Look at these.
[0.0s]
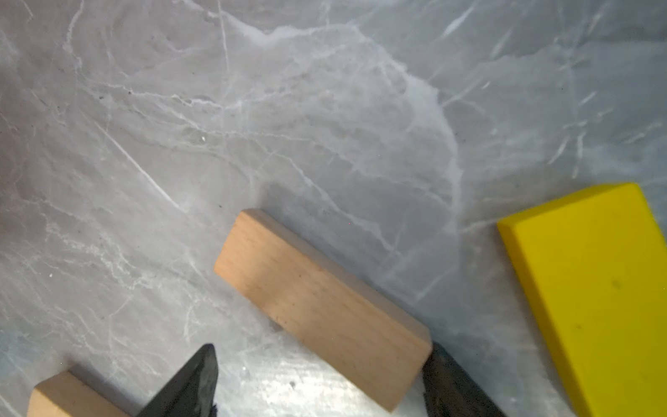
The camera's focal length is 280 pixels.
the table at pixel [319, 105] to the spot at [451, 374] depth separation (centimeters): 2.7
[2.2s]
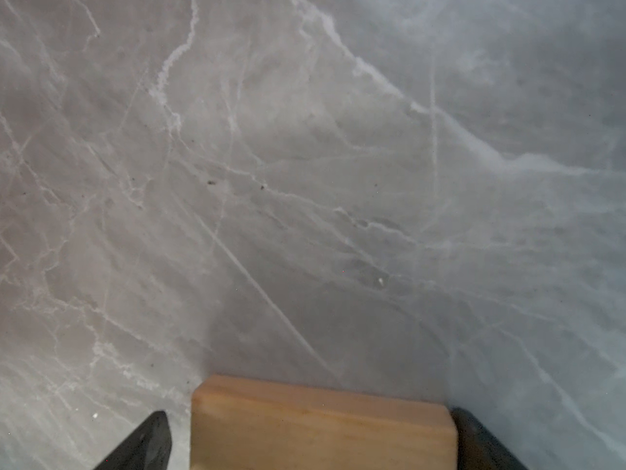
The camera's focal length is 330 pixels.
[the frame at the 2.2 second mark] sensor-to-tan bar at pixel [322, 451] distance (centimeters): 8.9
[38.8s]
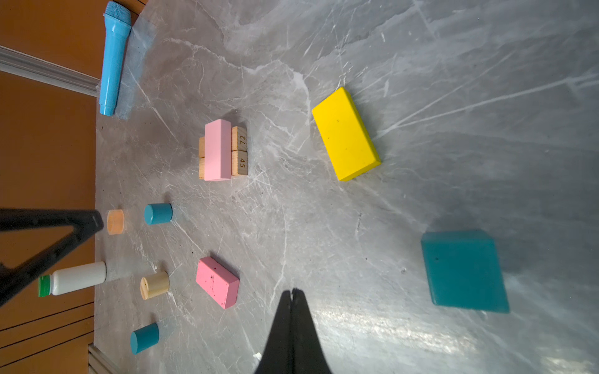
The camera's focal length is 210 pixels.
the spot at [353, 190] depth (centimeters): 16.4
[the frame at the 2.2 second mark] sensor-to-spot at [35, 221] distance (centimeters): 12.5
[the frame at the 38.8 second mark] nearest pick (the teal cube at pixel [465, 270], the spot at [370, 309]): teal cube at pixel [465, 270]
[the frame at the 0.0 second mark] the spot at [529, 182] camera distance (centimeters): 9.2
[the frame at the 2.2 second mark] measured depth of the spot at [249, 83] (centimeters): 10.9
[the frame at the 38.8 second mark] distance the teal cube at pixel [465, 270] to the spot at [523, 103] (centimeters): 9.0
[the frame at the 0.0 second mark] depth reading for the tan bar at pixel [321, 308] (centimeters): 9.4
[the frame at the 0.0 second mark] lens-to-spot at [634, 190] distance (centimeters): 7.4
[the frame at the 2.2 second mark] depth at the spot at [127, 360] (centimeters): 11.7
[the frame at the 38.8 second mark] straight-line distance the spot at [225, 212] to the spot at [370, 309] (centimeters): 18.1
